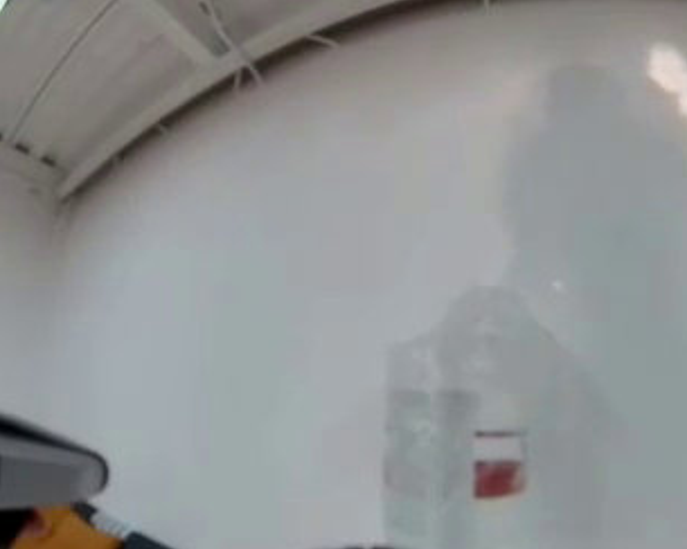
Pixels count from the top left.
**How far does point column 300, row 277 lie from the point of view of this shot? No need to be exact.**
103 centimeters

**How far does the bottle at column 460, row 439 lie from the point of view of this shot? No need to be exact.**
42 centimeters

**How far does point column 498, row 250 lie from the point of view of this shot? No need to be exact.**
78 centimeters

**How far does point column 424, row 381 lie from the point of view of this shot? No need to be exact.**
49 centimeters

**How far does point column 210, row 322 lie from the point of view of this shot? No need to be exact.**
115 centimeters

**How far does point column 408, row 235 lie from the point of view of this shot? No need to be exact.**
91 centimeters

